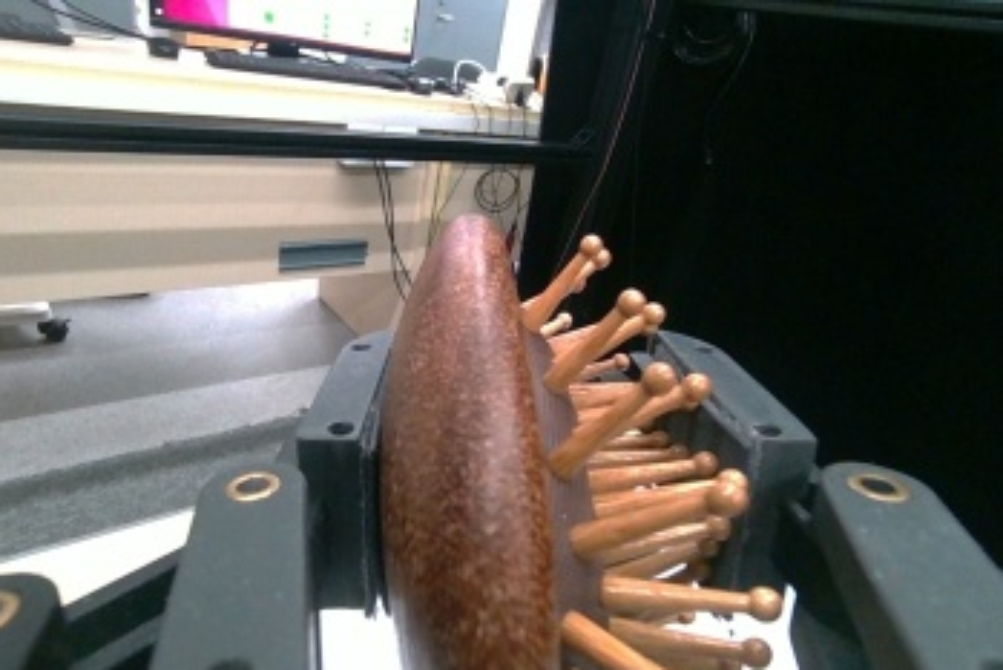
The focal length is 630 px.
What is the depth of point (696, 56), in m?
1.237
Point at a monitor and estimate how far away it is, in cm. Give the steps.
Pixel: (346, 35)
Opposite edges: (179, 31), (412, 31)
Size in pixels = 412 - 179 = 233 px
True size ~ 55.2 cm
Depth = focal length * true size / size in pixels = 630 * 55.2 / 233 = 149.3 cm
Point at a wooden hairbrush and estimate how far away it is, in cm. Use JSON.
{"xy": [527, 556], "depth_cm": 6.2}
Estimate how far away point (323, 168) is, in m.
1.318
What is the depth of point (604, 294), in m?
1.437
